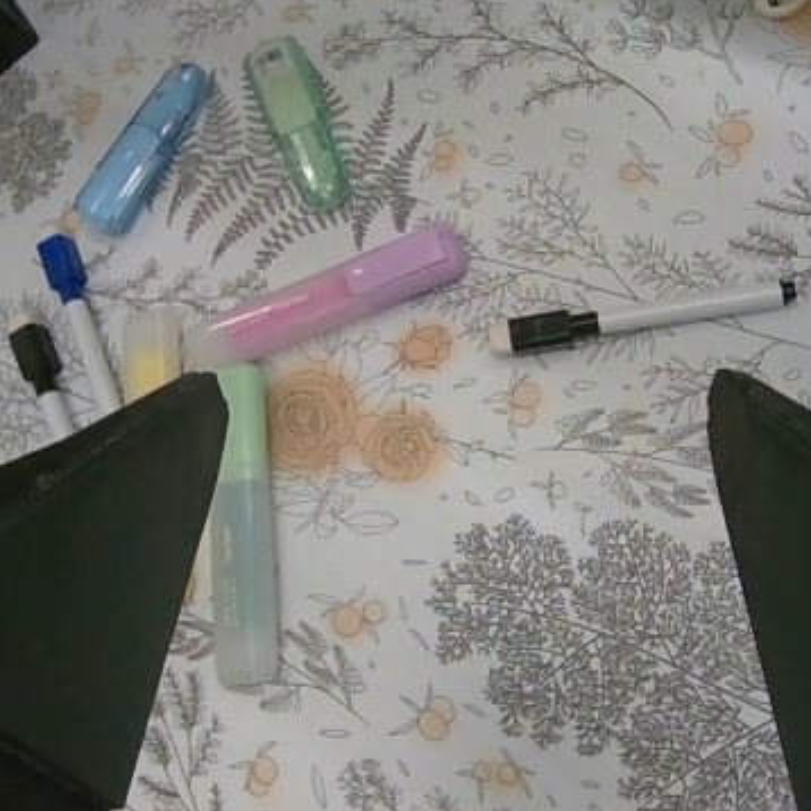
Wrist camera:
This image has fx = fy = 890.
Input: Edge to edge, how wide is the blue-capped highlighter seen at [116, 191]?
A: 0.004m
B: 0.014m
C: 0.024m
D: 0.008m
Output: C
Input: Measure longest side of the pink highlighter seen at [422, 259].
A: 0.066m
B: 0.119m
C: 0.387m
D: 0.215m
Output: B
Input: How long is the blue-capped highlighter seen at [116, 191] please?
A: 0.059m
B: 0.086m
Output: B
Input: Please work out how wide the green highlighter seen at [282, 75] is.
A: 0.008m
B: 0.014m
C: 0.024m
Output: C
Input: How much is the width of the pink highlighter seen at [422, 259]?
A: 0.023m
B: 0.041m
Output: A
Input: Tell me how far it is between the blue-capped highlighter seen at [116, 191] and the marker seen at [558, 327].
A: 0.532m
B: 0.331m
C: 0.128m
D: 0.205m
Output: D
